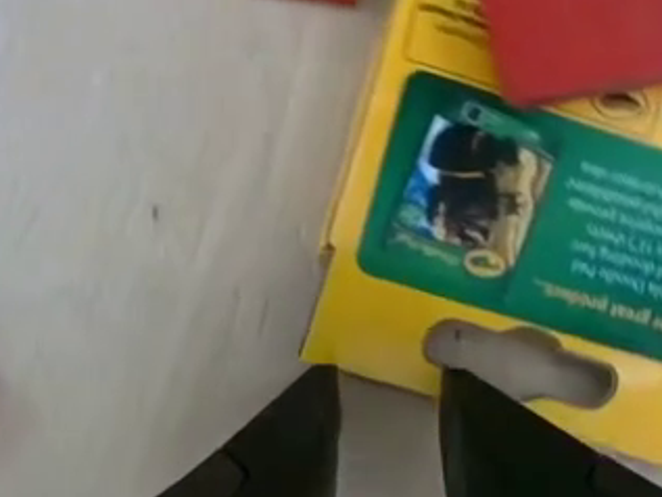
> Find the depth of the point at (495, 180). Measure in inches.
4.0
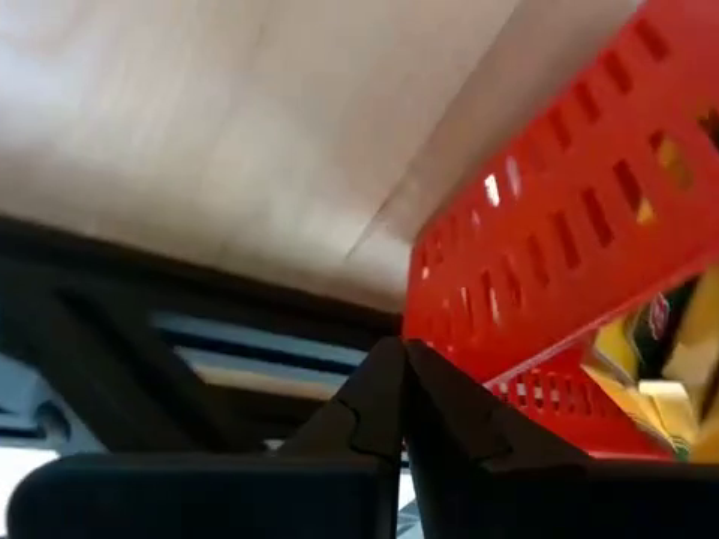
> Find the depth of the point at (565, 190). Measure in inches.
4.1
